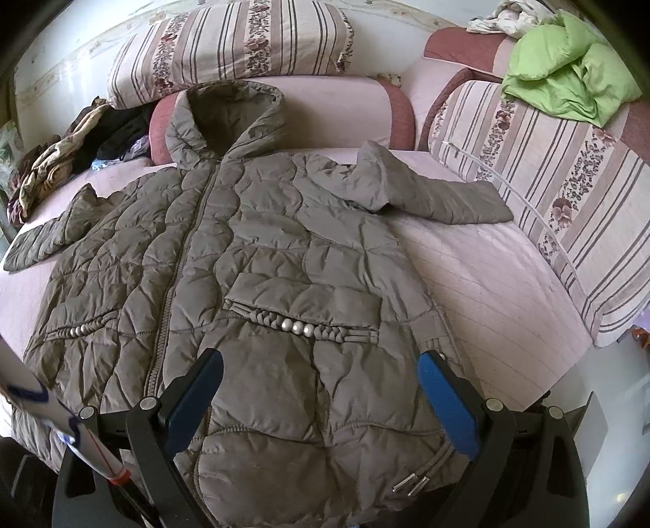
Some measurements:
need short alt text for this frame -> Gripper over a puffer coat laid flat
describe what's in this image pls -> A grey-brown quilted coat is spread out on a pink sofa or bed with striped cushions and piles of fabric behind it, and two gripper jaws with blue pads in the foreground.
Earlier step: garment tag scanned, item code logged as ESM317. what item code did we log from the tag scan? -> ESM317
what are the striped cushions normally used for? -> Leaning or resting on
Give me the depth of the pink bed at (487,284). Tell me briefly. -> 31.5 cm or so.
